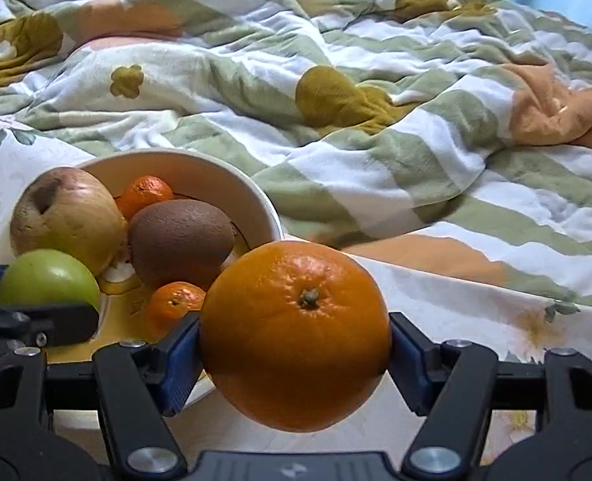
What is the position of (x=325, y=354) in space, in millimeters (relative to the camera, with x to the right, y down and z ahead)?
(7, 26, 109)

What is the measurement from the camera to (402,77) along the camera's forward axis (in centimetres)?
74.5

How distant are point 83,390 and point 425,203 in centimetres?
49.2

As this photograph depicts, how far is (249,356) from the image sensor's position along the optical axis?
0.363 ft

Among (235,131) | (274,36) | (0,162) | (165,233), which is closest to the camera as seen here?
(165,233)

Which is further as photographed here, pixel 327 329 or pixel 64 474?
pixel 327 329

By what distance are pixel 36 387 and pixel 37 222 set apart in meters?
0.198

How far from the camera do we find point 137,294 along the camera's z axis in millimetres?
276

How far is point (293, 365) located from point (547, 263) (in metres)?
0.434

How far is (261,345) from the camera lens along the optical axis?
11.0cm

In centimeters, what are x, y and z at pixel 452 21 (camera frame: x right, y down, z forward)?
(30.7, -42.1, 83.3)

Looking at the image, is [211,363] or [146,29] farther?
[146,29]

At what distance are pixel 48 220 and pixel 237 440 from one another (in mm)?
153

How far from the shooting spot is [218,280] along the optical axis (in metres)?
0.124

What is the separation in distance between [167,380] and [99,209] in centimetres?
18.4

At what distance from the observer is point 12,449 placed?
0.054 meters

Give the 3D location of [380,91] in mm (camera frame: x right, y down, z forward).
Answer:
(130, -225, 702)

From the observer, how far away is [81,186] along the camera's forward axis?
0.828ft

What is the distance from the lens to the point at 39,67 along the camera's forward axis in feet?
2.835

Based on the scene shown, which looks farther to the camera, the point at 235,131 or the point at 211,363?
the point at 235,131

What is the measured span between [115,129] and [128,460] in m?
0.706

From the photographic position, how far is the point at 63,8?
848 mm

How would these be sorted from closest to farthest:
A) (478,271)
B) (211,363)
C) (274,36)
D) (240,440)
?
(211,363) → (240,440) → (478,271) → (274,36)
